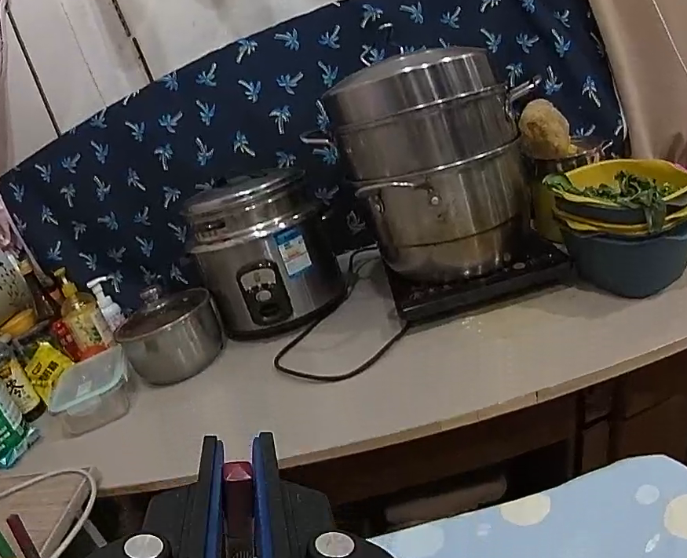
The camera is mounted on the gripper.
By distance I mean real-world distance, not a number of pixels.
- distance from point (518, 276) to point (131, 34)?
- 38.5 inches.
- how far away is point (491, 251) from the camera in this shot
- 27.1 inches.
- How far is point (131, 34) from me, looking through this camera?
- 38.4 inches.
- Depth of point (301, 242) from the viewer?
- 31.2 inches.
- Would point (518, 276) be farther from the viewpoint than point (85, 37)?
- No.
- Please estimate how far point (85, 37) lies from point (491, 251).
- 40.4 inches.
